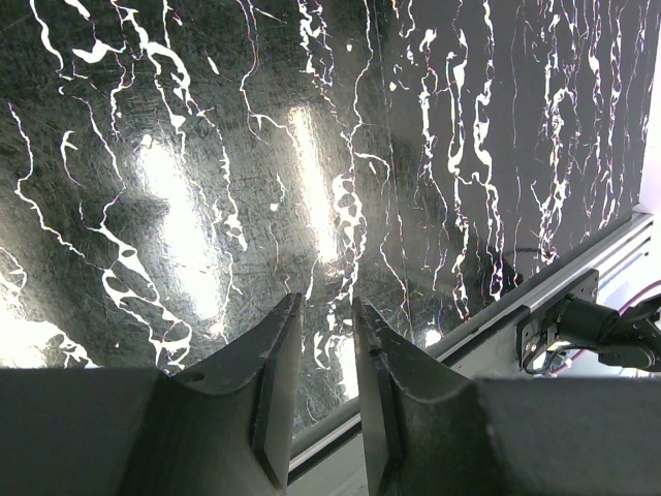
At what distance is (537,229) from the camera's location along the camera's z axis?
19.32 inches

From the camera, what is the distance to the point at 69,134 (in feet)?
0.675

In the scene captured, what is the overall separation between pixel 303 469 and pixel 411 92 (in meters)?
0.339

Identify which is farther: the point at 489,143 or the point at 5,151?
the point at 489,143

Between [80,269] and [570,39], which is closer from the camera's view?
[80,269]

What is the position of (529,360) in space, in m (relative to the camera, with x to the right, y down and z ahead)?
(0.262, 0.144, 0.531)

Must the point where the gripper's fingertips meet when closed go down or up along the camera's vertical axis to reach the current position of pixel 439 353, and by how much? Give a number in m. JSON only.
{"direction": "down", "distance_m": 0.091}

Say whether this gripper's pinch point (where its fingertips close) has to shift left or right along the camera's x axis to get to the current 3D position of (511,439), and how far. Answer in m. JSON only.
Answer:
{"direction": "right", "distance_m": 0.016}

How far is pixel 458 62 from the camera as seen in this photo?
1.148 ft

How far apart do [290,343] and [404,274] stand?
274mm

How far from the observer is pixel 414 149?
34.4 centimetres

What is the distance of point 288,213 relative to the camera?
289mm

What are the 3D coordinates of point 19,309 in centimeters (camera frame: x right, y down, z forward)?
(-16.6, 3.0, 21.0)

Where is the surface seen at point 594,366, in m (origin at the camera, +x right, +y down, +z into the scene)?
(0.448, 0.195, 0.680)

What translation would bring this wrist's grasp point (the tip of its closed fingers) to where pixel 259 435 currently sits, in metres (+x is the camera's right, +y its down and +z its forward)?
(-0.011, 0.012, -0.080)

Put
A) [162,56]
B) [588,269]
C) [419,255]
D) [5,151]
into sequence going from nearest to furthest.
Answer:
[5,151] → [162,56] → [419,255] → [588,269]

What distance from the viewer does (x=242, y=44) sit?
0.244m

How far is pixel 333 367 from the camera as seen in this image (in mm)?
349

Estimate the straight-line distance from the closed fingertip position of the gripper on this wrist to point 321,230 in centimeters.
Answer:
16.4

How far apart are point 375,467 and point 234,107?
227 millimetres

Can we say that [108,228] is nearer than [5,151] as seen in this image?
No

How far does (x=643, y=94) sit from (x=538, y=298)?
0.341 metres

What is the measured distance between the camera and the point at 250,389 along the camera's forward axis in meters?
0.064

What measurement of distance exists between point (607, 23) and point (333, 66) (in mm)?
406

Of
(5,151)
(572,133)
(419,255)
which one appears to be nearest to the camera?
(5,151)

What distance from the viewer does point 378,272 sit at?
0.354 meters

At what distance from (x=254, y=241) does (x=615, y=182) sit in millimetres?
568
